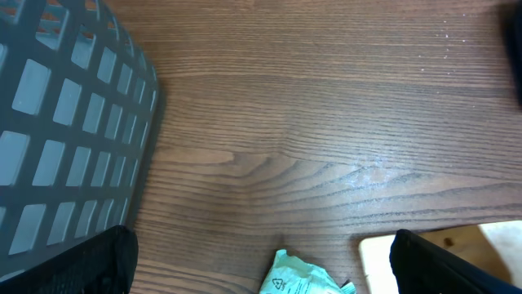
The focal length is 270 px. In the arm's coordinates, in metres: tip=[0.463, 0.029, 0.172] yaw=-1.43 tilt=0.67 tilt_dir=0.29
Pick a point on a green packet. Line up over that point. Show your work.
Green packet: at (296, 277)
Where the gripper would land: (281, 216)
Offset right in the image ≈ 0.014 m
Offset up in the image ≈ -0.051 m
Image right, in the arm's axes = (cos(yaw), sin(yaw)) = (cos(-1.43), sin(-1.43)) = (0.140, -0.990)
Image up, in the arm's axes = (-sin(yaw), cos(yaw)) = (0.990, 0.140)
Move = offset right · image right + offset up · image up = 0.014 · (0.140, -0.990) + (-0.051) · (0.990, 0.140) = (-0.049, -0.021) m
Target = tip + move = (0.463, 0.029) + (-0.049, -0.021) = (0.414, 0.008) m
Length of the move = √((-0.049)² + (-0.021)²) = 0.053 m
Lined up before the move (within 0.02 m)? 0.053 ≥ 0.02, so no
